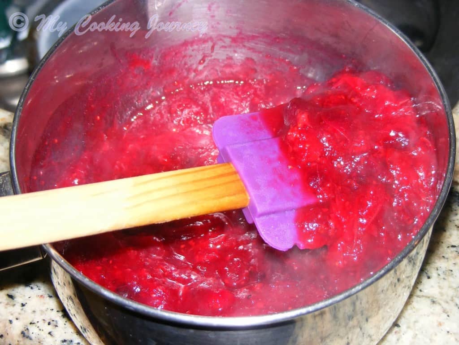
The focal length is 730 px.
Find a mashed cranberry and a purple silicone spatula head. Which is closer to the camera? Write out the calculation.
Mashed cranberry: pixel (227, 249), depth ≈ 31.0 cm
Purple silicone spatula head: pixel (263, 177), depth ≈ 27.8 cm
Comparison: 27.8 < 31.0
Closer: purple silicone spatula head
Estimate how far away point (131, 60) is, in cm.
34.6
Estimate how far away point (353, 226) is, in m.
0.280
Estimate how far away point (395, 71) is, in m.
0.320
